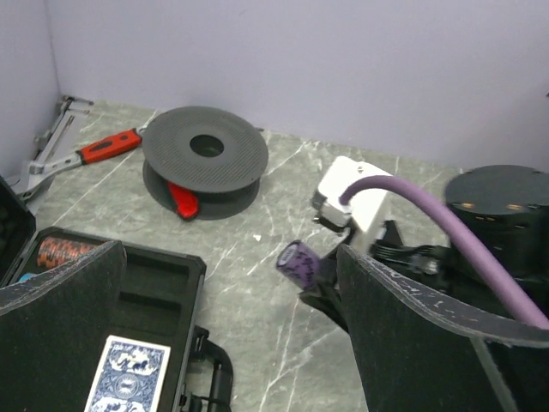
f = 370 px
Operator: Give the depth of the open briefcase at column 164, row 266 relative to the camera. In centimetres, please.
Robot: 46
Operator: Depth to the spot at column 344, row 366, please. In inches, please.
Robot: 19
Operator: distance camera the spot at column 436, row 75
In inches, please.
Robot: 27
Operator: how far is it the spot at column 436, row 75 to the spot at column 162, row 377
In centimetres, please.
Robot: 65
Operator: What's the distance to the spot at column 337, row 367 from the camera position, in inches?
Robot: 19
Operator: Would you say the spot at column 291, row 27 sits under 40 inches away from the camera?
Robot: Yes.
